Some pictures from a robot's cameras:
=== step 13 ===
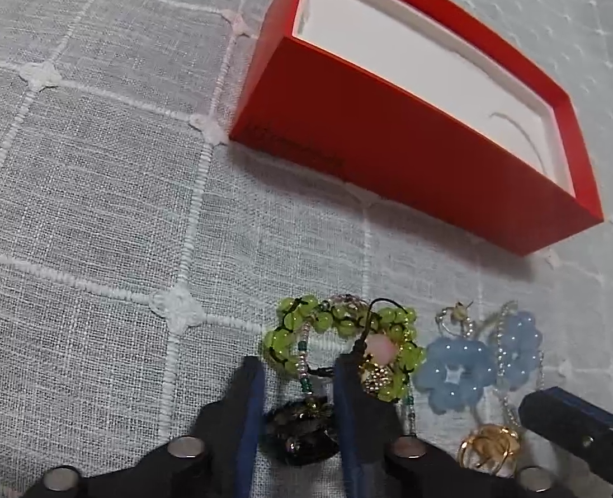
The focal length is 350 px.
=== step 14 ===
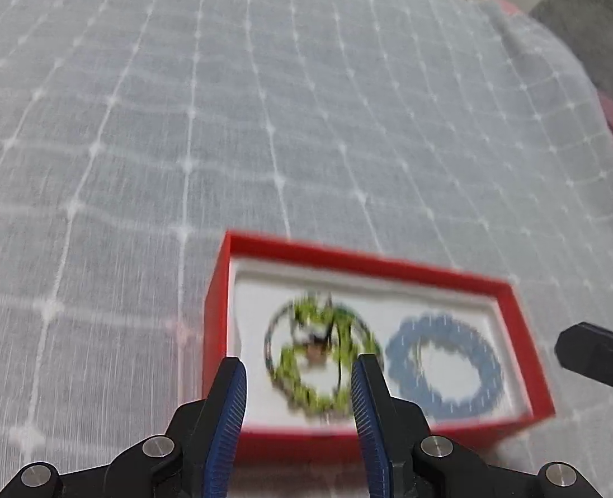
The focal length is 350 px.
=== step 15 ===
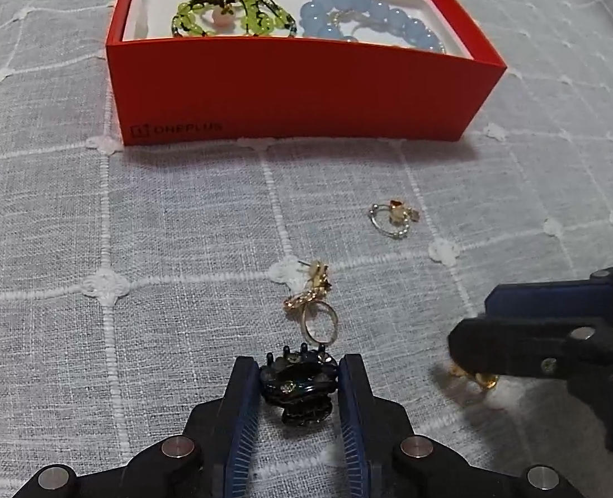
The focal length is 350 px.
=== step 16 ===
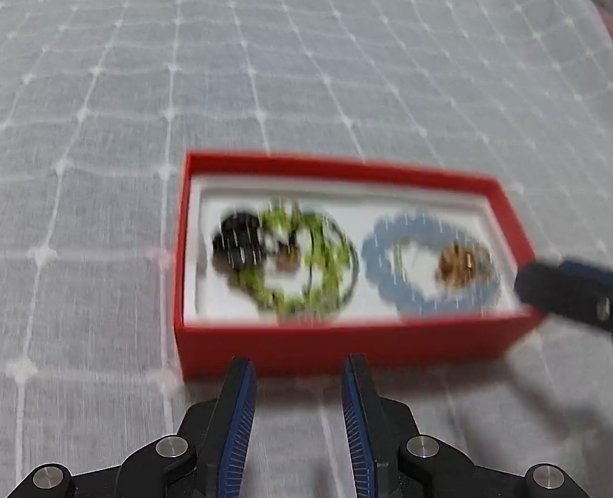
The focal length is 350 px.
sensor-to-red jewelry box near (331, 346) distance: 162 millimeters
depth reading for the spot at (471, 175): 222 millimeters
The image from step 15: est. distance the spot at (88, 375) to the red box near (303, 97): 139 millimeters
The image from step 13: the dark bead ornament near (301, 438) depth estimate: 116 millimeters
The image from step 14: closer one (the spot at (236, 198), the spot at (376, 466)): The spot at (376, 466)
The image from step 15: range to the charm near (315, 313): 149 millimeters
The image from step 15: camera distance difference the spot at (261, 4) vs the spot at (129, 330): 49 millimeters
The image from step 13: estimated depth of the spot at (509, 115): 197 millimeters
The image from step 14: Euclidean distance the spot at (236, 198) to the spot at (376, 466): 232 millimeters
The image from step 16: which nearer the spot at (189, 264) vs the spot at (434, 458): The spot at (434, 458)
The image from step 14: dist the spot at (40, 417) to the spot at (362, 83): 532 millimeters
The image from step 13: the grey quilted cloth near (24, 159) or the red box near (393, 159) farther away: The red box
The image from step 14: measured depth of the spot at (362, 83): 534 millimeters
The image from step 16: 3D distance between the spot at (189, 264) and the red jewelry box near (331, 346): 68 millimeters
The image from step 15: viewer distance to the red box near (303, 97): 170 millimeters
